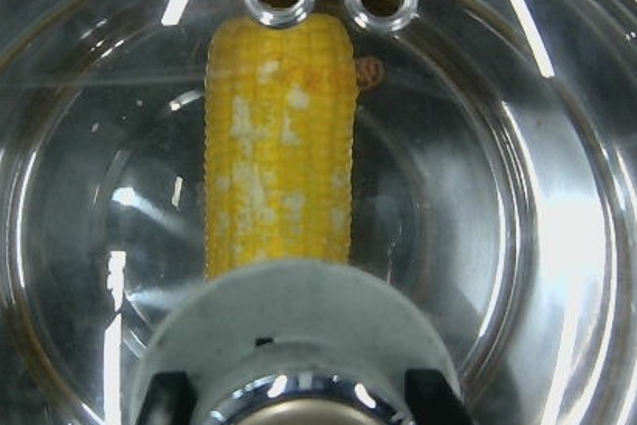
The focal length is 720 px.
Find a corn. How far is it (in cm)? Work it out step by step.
Pixel: (278, 84)
Opposite edges: (205, 146), (351, 146)
Span in pixels = 351 - 205 = 146 px
Actual span ≈ 4.7 cm
Distance from the camera = focal length · actual span / span in pixels = 720 · 4.7 / 146 = 23.2 cm
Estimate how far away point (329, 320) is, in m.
0.147
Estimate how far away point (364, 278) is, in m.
0.155
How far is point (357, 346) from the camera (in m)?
0.146
